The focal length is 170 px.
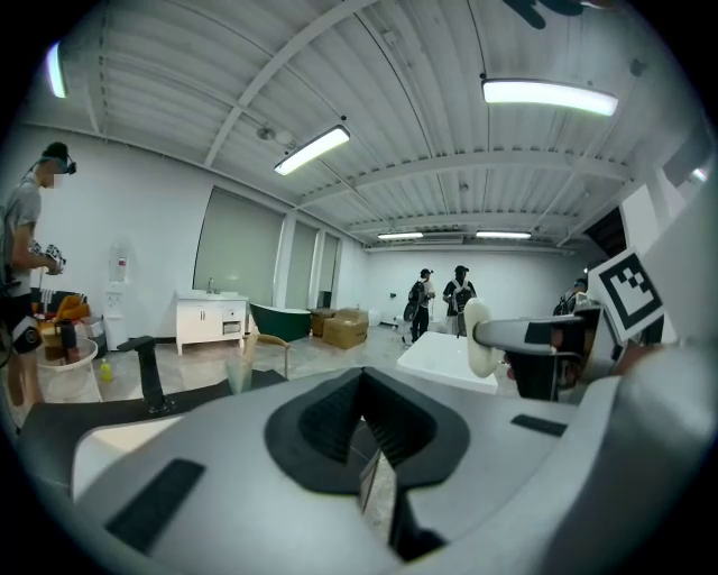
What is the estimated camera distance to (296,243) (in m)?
3.518

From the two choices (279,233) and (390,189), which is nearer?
(390,189)

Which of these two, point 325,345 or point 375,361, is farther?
point 325,345

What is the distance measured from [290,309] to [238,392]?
10.129 feet

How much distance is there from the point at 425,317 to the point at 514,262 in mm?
2838

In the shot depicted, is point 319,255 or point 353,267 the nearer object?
point 319,255

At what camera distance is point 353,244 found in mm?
4993

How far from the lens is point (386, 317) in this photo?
5.028m

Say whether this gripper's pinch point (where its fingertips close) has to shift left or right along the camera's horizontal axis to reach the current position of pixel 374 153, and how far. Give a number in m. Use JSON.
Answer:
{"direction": "right", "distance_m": 0.187}

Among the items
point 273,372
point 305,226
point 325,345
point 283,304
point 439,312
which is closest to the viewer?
point 273,372

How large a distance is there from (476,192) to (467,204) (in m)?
0.433

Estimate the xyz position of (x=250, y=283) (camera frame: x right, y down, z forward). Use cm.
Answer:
(-195.9, -4.2, 275.7)

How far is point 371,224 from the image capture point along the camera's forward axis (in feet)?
13.068

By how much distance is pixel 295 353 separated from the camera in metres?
2.348

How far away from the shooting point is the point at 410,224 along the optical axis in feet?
11.432

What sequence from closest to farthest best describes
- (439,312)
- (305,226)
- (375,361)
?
(375,361) → (305,226) → (439,312)

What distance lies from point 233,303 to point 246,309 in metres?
0.591

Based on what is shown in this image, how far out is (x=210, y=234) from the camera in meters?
2.076

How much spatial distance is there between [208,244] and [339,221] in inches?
114.46

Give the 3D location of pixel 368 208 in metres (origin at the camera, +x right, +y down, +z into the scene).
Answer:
(0.206, -1.630, 3.348)

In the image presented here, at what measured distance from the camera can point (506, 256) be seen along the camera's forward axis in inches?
134.62

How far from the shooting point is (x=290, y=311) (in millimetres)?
2943

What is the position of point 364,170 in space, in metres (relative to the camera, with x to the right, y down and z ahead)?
(0.077, -1.683, 2.167)

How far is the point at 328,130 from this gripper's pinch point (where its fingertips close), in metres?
1.891

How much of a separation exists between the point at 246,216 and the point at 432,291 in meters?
3.805

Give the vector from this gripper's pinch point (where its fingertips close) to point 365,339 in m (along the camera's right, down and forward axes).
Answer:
(0.125, 1.063, 3.280)

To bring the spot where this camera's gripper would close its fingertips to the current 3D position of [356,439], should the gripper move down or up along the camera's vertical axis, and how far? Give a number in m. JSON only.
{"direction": "down", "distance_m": 0.290}
